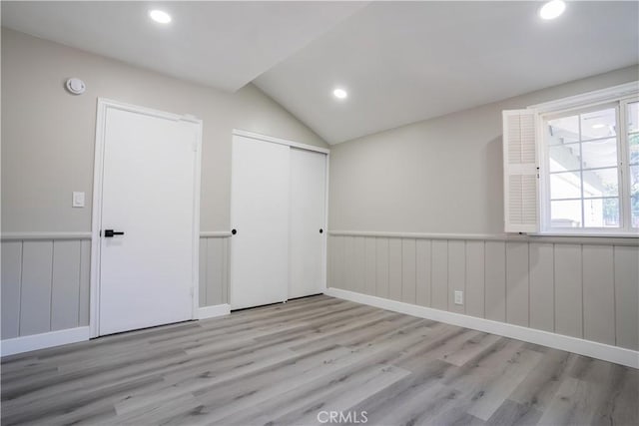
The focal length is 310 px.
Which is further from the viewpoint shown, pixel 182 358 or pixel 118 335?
pixel 118 335

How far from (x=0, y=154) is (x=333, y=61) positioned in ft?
9.39

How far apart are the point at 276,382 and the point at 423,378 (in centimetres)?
97

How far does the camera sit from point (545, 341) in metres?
2.67

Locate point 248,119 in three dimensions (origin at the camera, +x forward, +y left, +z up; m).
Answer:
(3.74, 0.85, 1.12)

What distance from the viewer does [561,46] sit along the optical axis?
237cm

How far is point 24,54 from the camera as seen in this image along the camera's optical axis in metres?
2.42

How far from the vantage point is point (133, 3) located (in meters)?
2.14

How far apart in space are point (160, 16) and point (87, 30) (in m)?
0.65

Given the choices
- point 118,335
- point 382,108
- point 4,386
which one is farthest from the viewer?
point 382,108

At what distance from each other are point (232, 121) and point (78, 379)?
2.71 meters

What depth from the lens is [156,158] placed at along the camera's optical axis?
304 cm

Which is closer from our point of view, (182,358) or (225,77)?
(182,358)

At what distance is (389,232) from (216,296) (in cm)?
216

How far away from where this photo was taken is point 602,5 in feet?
6.72

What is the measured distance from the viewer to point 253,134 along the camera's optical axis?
12.4ft

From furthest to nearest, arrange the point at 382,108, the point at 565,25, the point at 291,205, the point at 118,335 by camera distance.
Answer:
the point at 291,205, the point at 382,108, the point at 118,335, the point at 565,25

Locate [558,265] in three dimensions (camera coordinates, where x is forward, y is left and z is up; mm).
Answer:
(2641, -2018, -447)

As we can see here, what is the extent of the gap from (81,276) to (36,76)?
164 cm

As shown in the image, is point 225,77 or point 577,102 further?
point 225,77

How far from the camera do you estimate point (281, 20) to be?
2332 millimetres

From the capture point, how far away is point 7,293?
2.33 metres

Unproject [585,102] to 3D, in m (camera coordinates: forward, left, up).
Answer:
(2.58, -2.19, 0.91)
